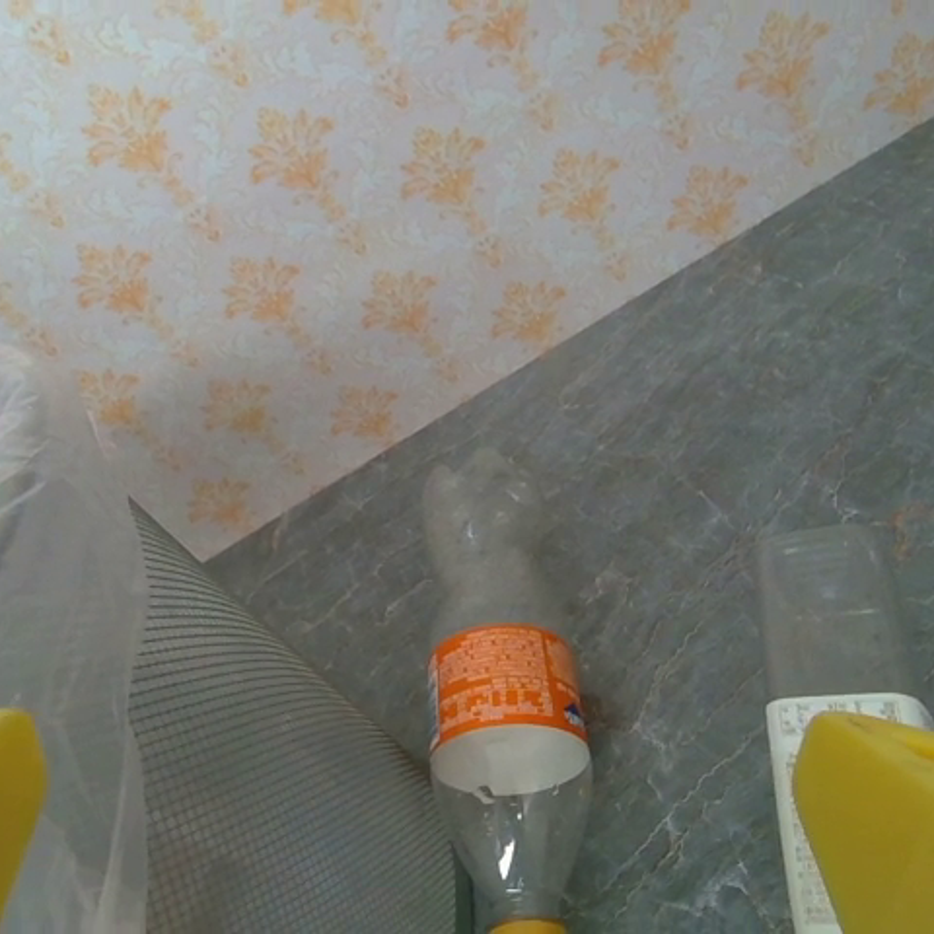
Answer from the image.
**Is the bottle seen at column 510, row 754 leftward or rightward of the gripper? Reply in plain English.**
For alignment with the bottle seen at column 510, row 754, the direction of travel is right.

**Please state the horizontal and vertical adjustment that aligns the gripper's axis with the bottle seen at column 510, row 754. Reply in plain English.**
The in-plane displacement from the gripper axis to the bottle seen at column 510, row 754 amounts to 3.8 cm to the right and 17.0 cm down.

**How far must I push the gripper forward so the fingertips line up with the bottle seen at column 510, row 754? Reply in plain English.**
The remaining forward travel before the fingers are even with the bottle seen at column 510, row 754 is 15.7 cm.

